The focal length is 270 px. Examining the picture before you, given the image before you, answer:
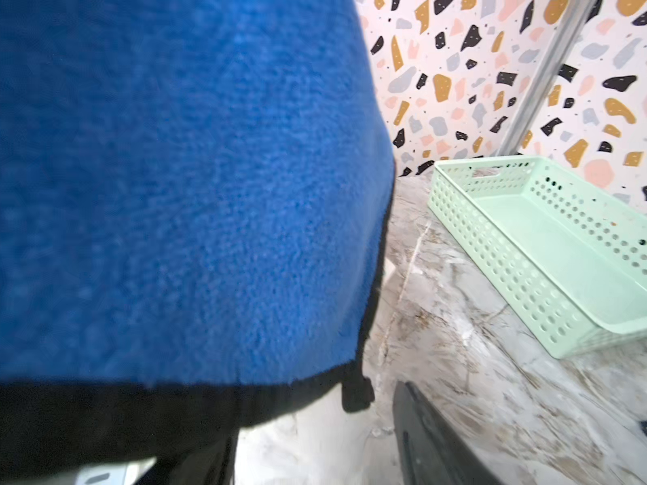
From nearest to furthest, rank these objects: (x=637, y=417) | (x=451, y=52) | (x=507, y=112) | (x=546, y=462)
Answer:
(x=546, y=462) → (x=637, y=417) → (x=451, y=52) → (x=507, y=112)

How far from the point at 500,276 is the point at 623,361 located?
15.5cm

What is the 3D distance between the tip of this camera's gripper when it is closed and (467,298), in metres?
0.365

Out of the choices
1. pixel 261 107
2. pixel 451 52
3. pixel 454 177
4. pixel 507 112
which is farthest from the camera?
pixel 507 112

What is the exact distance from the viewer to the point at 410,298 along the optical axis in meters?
0.388

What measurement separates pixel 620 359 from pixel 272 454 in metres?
0.426

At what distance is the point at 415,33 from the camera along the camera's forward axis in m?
0.524

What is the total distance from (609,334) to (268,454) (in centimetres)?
35.3

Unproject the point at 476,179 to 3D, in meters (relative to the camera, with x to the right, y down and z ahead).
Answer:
(0.298, -0.115, 0.536)

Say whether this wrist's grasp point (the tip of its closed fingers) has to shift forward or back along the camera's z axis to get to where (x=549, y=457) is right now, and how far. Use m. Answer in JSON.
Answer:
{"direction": "forward", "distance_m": 0.170}

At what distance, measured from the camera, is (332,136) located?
6.5 centimetres

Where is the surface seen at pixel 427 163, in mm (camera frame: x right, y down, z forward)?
(269, -192, 710)

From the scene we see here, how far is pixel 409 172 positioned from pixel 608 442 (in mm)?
567

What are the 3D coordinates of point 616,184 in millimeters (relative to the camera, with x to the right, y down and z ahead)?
(575, -106, 543)

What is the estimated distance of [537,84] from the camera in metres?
0.631

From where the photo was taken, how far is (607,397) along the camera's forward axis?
0.309 meters

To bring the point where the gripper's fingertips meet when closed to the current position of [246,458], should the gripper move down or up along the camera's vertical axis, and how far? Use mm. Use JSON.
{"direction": "down", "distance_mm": 134}

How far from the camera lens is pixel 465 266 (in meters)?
0.440

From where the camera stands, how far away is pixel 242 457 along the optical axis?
0.815 ft

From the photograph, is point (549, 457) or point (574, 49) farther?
point (574, 49)

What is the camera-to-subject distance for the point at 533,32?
57.5 cm

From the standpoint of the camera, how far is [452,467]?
6.2 cm

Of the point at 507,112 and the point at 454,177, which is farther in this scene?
the point at 507,112

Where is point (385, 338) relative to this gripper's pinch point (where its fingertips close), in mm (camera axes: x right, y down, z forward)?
(78, 61, 246)

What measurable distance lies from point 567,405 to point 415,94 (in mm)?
554

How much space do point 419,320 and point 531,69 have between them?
2.078ft
